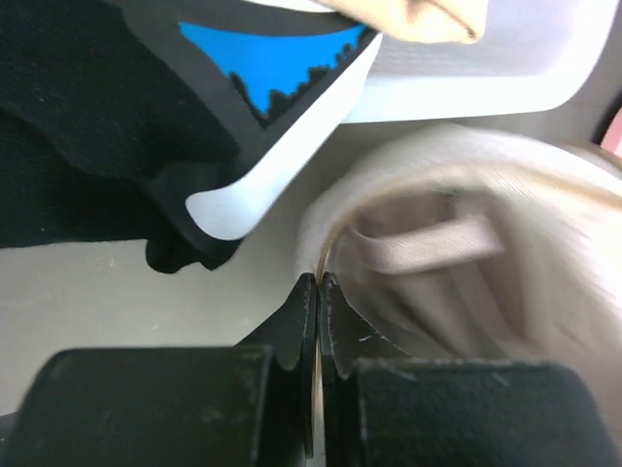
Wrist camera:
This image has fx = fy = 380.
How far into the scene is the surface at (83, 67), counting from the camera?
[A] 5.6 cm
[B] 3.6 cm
A
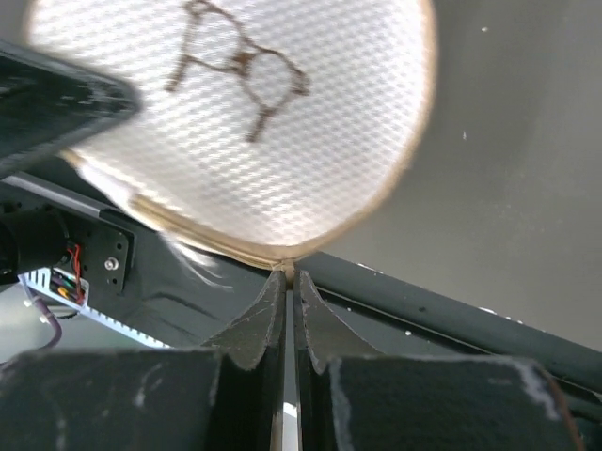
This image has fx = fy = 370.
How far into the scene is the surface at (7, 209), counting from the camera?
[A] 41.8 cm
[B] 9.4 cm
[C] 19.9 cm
A
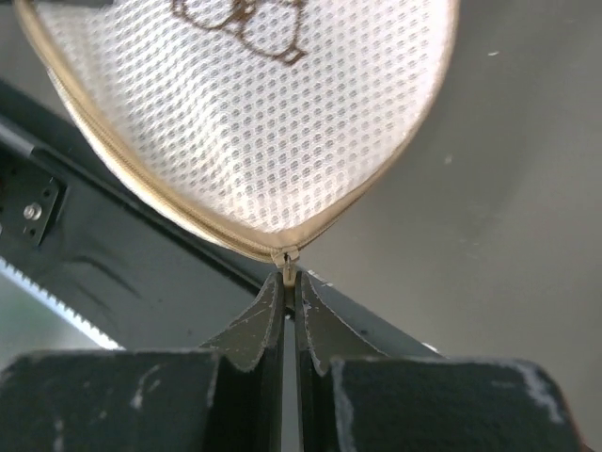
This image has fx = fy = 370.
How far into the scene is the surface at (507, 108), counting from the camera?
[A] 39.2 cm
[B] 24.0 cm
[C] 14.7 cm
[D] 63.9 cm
B
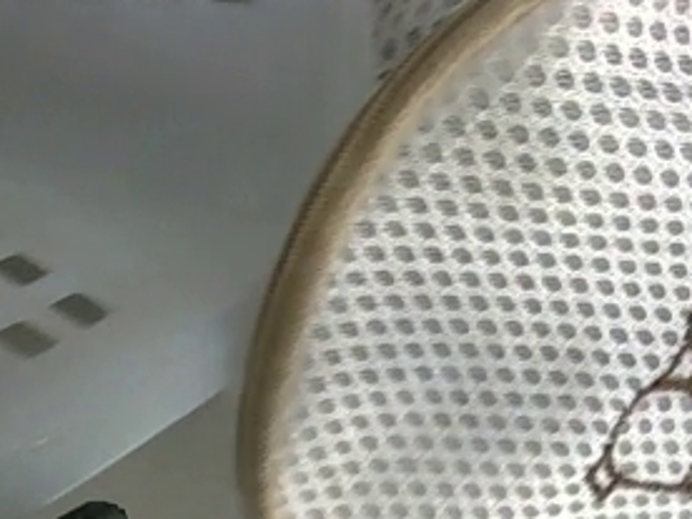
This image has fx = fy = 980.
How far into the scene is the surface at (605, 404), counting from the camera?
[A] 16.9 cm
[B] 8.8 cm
A
